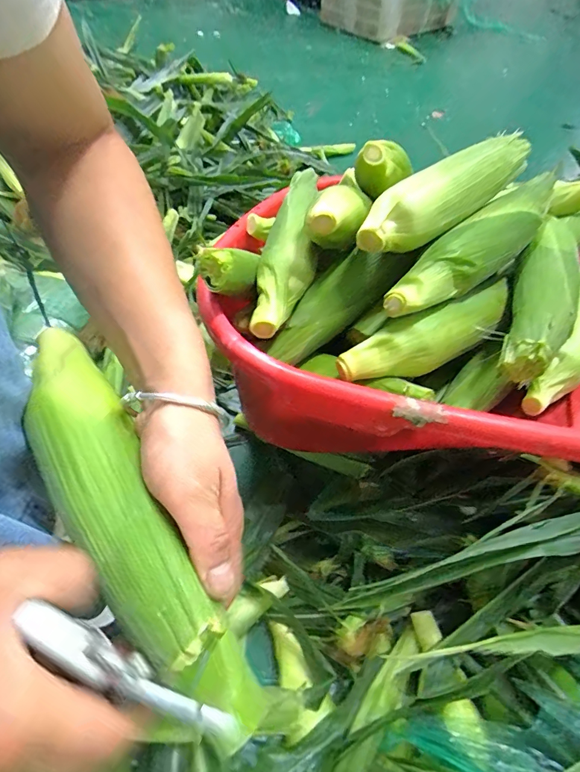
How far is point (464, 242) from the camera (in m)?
0.377
